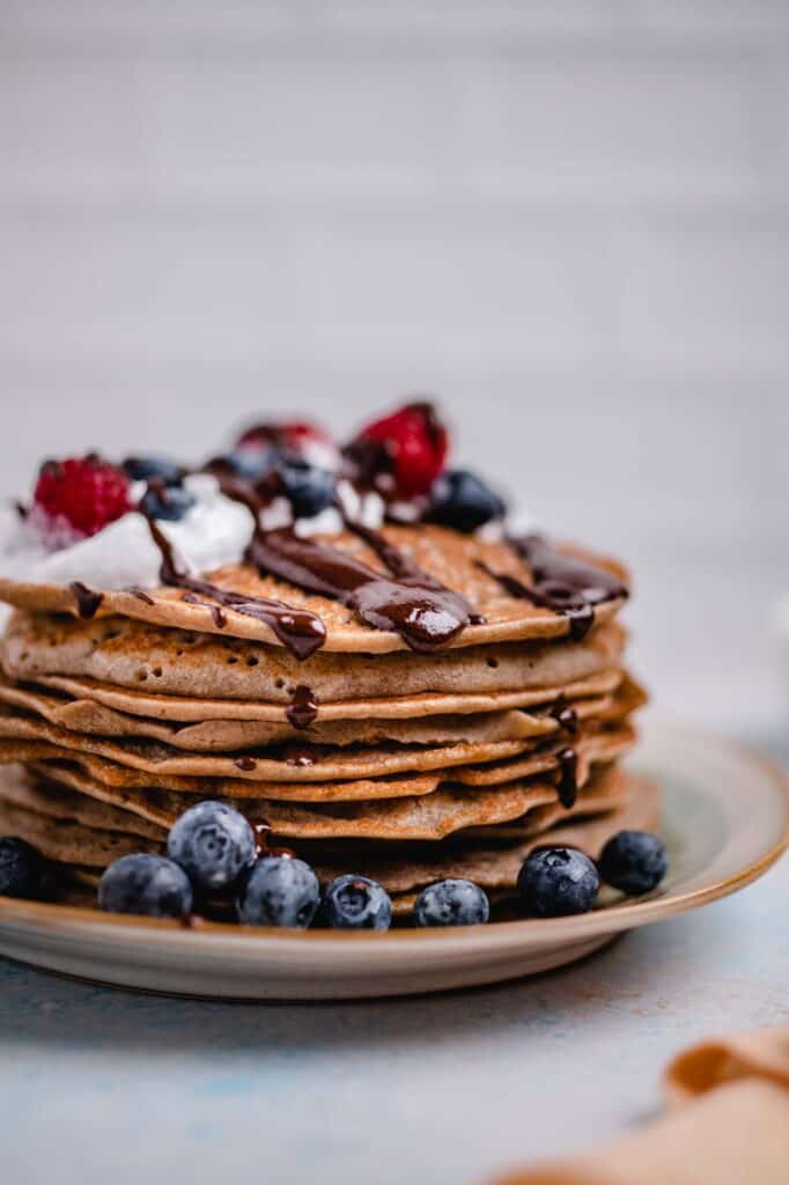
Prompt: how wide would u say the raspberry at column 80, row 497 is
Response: 1.9 cm

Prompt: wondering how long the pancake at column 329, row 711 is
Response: 10.3 cm

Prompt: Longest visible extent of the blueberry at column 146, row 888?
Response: 1.5 cm

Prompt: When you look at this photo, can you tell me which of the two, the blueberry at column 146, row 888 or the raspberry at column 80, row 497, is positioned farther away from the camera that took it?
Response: the raspberry

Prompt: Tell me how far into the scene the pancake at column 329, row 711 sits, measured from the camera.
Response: 37.3 cm

